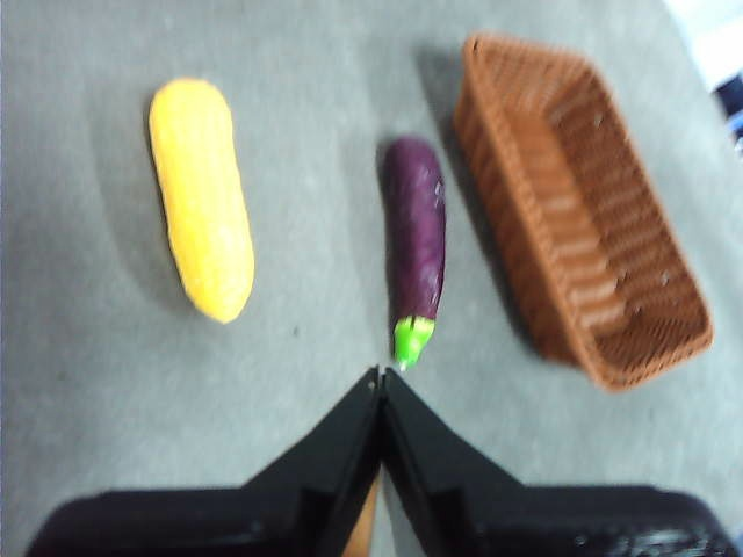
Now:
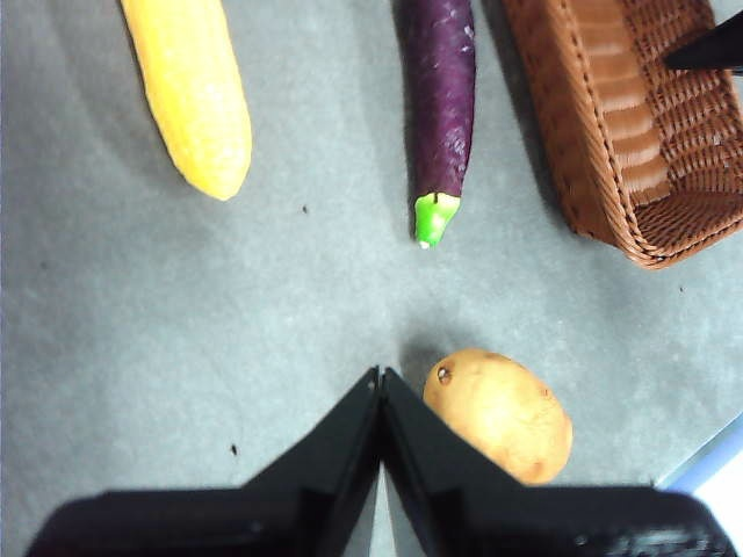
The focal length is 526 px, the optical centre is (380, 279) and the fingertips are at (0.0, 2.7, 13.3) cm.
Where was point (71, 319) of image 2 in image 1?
[80, 425]
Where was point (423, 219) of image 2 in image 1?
[401, 343]
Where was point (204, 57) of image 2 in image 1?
[220, 207]
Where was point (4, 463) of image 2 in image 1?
out of view
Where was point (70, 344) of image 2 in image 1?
[75, 448]
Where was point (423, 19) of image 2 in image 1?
[401, 180]
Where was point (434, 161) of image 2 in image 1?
[411, 294]
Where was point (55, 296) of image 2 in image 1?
[68, 404]
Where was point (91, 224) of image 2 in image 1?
[108, 341]
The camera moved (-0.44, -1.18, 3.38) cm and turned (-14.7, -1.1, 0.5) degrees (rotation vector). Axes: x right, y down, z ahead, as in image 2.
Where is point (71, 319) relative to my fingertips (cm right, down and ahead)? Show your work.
Same point in image 1: (80, 425)
Lens distortion: small
Without the rotation = (80, 425) rotated by (14.7, 1.1, -0.5) degrees = (105, 288)
Disparity in x = 105 − 71 = 34 px
Pixels from centre = 105 − 380 = -275 px
Depth = (focal length × move right − pixels from centre × move ahead) / disparity = (526 × (-0.44) − (-275) × 3.38) / 34 = (-231.44 − (-929.5)) / 34 = 698.06 / 34 = 20.5 cm
Right of the camera = (x − centre x) × depth / focal length = (71 − 380) × 20.5 / 526 = -12.0 cm
Down from the camera = (y − centre y) × depth / focal length = (319 − 279) × 20.5 / 526 = 1.6 cm
From the fingertips = (right, down, depth) − fingertips = (-12.0, 1.6, 20.5) − (0.0, 2.7, 13.3) = (-12.0, -1.1, 7.2) cm
Would the fingertips close on that exact spot? no
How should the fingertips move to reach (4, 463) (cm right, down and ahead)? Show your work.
Same point in image 1: out of view, so can't triangulate
Estimated depth ≈ 19.6 cm
Right of the camera = (x − centre x) × depth / focal length = (4 − 380) × 19.6 / 526 = -14.0 cm
Down from the camera = (y − centre y) × depth / focal length = (463 − 279) × 19.6 / 526 = 6.9 cm
From the fingertips = (right, down, depth) − fingertips = (-14.0, 6.9, 19.6) − (0.0, 2.7, 13.3) = (-14.0, 4.2, 6.3) cm
Would the fingertips close on that exact spot? no
